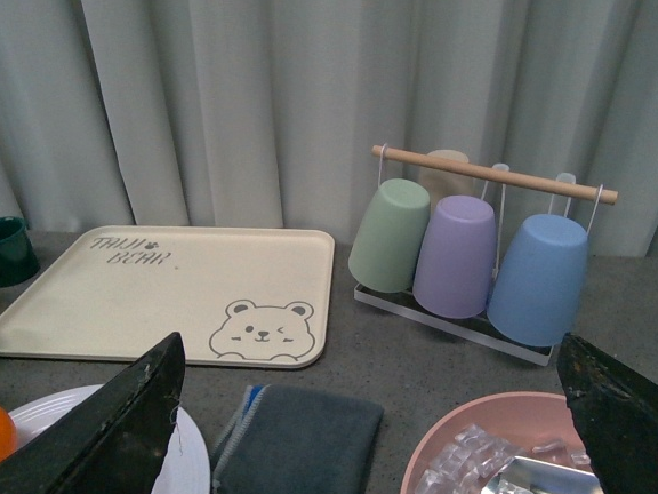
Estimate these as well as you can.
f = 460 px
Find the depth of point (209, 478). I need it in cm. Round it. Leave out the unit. 34
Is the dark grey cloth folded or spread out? Folded
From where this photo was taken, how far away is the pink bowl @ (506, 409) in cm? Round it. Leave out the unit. 32
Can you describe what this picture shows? A gripper's two black fingers reach over a dark grey surface holding a cream tray with a bear drawing, a rack of pastel cups, a folded cloth, a white plate and a pink bowl with clear items in it, in front of a grey curtain.
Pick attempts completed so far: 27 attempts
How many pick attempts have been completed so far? So far, 27 pick attempts have been completed.
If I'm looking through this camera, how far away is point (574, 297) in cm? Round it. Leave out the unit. 40
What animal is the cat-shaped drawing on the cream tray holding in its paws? The drawing on the cream tray is a bear's face, not a cat, and it isn't holding any animal.
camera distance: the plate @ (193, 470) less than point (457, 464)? No.
